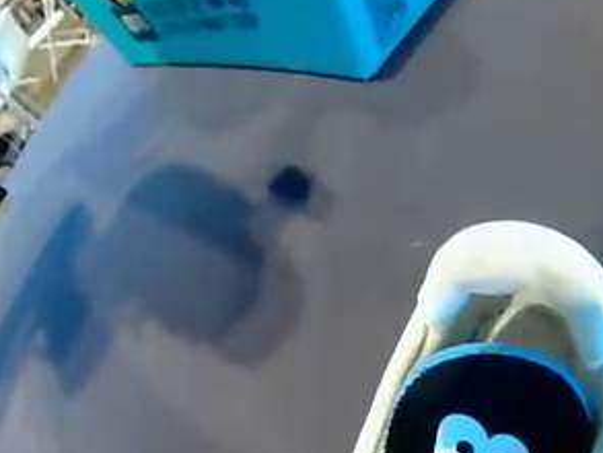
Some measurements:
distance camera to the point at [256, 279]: 256 mm
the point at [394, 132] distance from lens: 259 mm
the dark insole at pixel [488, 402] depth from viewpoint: 95 mm
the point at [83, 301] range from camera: 338 mm
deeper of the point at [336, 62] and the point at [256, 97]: the point at [256, 97]
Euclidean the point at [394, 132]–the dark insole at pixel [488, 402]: 194 mm
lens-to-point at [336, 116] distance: 287 mm
